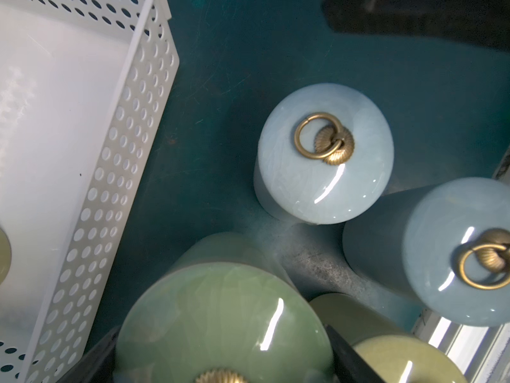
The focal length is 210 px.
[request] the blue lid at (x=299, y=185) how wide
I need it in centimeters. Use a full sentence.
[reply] The true width of the blue lid at (x=299, y=185) is 7.9 centimeters.
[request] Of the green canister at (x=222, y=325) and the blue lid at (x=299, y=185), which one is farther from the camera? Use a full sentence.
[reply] Between the blue lid at (x=299, y=185) and the green canister at (x=222, y=325), the greater distance from the camera belongs to the blue lid.
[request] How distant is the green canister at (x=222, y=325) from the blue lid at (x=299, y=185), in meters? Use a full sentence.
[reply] The Euclidean distance from the blue lid at (x=299, y=185) to the green canister at (x=222, y=325) measures 0.086 meters.
